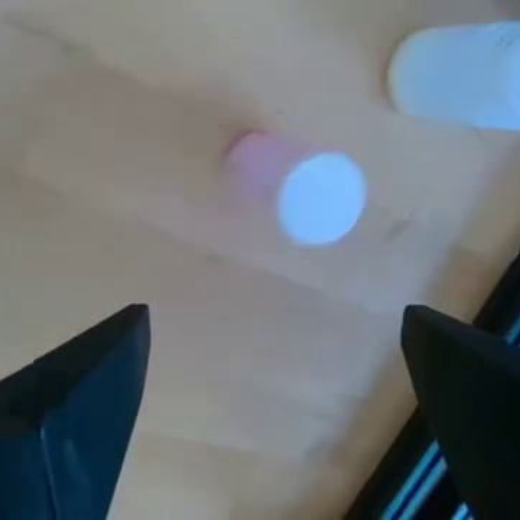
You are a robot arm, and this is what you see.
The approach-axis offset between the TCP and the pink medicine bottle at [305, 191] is 42 mm.
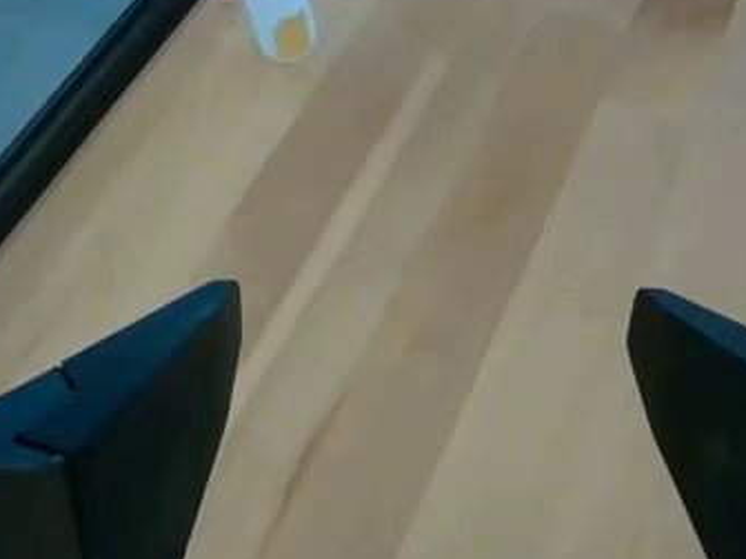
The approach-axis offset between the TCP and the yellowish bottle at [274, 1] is 285 mm.
